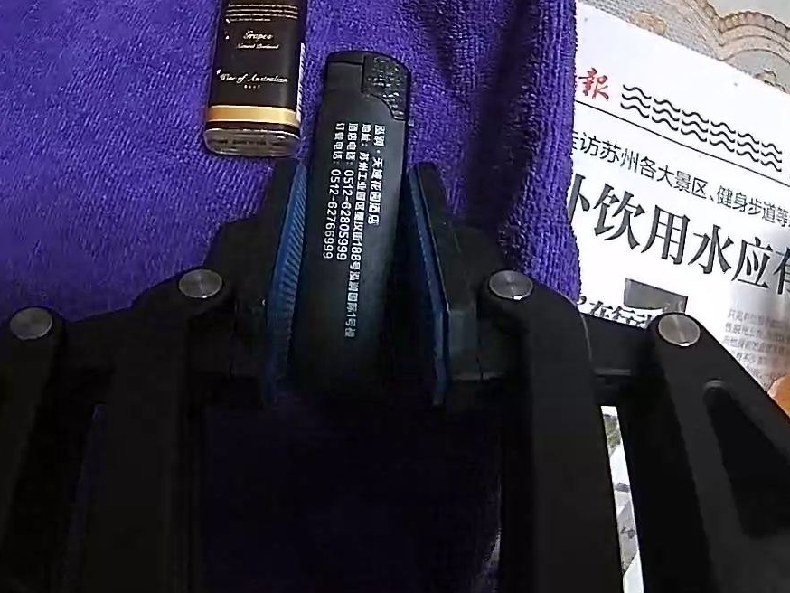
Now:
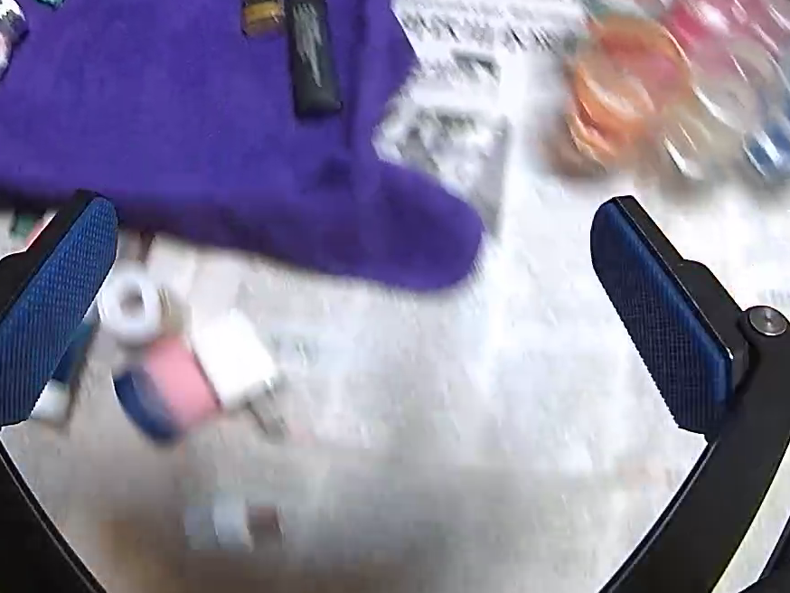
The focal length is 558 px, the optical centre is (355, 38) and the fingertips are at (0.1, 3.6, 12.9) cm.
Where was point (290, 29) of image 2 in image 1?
[314, 163]
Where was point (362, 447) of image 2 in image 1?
out of view
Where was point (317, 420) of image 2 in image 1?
out of view
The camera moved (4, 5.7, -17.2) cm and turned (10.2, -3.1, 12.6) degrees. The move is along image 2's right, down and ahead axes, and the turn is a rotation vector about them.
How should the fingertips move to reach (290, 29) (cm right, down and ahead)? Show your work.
Same point in image 1: (314, 163)
Lens distortion: small
With the camera's turn undone = (314, 163) rotated by (-10.2, 3.1, -12.6) degrees = (384, 275)
Shift in y = 275 - 29 = 246 px
Pixels from centre = 275 - 38 = 237 px
Depth = (focal length * move down - pixels from centre * move ahead) / shift = (558 * 5.7 - 237 * (-17.2)) / 246 = (3180.6 - (-4076.4)) / 246 = 7257 / 246 = 29.5 cm
Right of the camera = (x - centre x) * depth / focal length = (290 - 355) * 29.5 / 558 = -3.4 cm
Down from the camera = (y - centre y) * depth / focal length = (29 - 38) * 29.5 / 558 = -0.5 cm
Offset = (right, down, depth) - fingertips = (-3.4, -0.5, 29.5) - (0.1, 3.6, 12.9) = (-3.5, -4.1, 16.6) cm
Would the fingertips close on that exact spot? no
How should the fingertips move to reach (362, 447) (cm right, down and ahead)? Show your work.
Same point in image 1: out of view, so can't triangulate
Depth by eye ≈ 16.7 cm
Right of the camera ≈ 0.3 cm
Down from the camera ≈ 15.2 cm
Offset = (right, down, depth) - fingertips = (0.3, 15.2, 16.7) - (0.1, 3.6, 12.9) = (0.2, 11.6, 3.8) cm
Would the fingertips close on that exact spot? no
